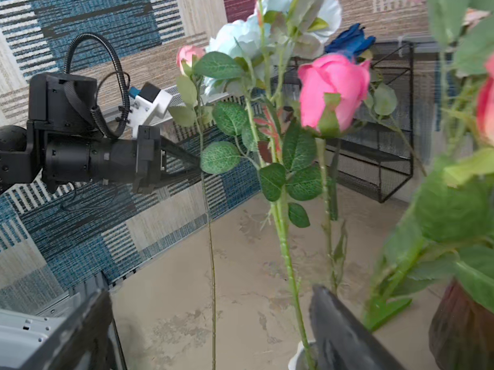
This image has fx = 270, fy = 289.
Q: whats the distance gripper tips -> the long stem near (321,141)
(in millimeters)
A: 161 mm
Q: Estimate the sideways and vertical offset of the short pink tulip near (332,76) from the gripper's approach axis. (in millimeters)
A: 88 mm to the right, then 45 mm up
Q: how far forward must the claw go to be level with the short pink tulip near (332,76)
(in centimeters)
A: 14 cm
